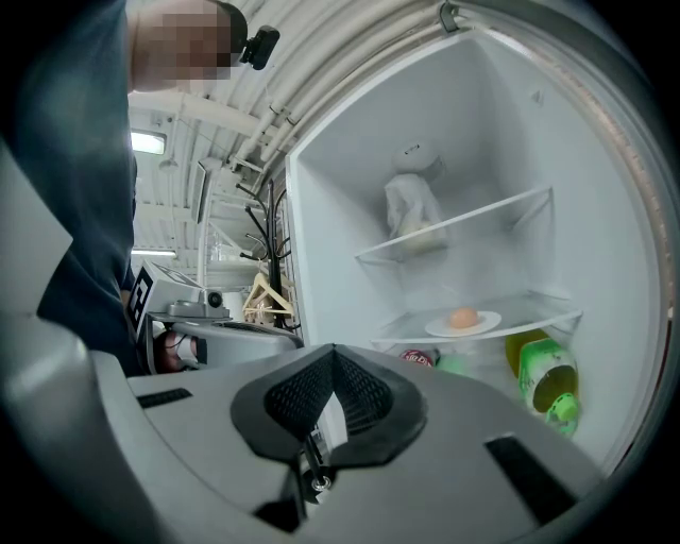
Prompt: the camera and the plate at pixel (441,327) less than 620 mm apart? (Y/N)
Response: Y

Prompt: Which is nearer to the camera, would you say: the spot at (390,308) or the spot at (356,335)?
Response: the spot at (356,335)

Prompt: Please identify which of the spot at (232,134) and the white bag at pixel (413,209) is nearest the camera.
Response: the white bag at pixel (413,209)

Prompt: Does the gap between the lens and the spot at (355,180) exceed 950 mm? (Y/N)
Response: N

